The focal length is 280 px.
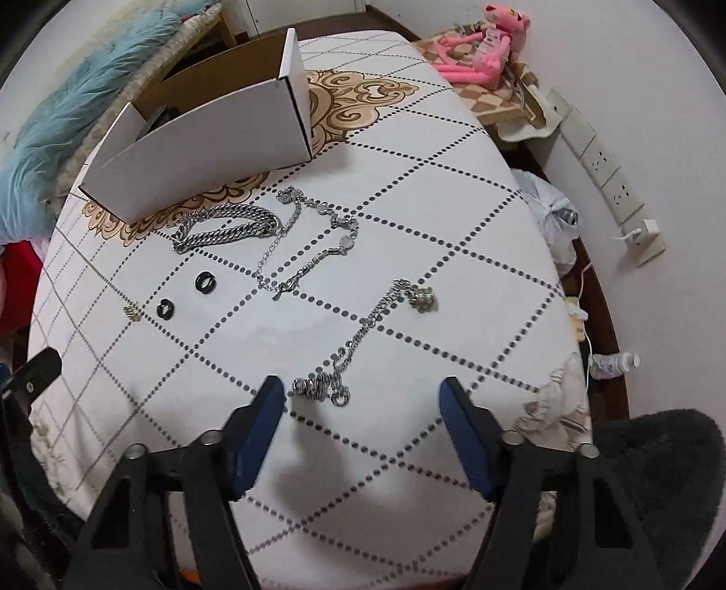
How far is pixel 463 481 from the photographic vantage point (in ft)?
0.36

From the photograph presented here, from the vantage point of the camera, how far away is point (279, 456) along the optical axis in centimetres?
12.2

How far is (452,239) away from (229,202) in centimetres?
15.1

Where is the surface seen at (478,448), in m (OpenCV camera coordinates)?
(0.034, 0.044, 0.069)

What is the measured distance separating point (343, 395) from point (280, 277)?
7.3 centimetres

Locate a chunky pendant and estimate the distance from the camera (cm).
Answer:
(423, 299), 14.1 cm

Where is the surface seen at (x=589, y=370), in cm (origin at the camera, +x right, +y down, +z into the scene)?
(52.4, 16.6, 47.9)

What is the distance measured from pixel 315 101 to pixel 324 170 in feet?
0.32

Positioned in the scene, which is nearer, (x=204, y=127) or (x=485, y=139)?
(x=204, y=127)

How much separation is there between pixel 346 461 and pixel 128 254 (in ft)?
0.76

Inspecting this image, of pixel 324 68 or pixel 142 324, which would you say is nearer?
pixel 142 324

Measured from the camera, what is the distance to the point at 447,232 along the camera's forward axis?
0.15 meters

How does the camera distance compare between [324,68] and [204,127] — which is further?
[324,68]

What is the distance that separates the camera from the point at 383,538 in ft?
0.34

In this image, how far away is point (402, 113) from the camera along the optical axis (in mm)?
195

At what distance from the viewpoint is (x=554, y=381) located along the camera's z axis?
0.397 feet

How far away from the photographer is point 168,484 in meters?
0.05

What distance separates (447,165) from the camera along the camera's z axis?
0.17 metres
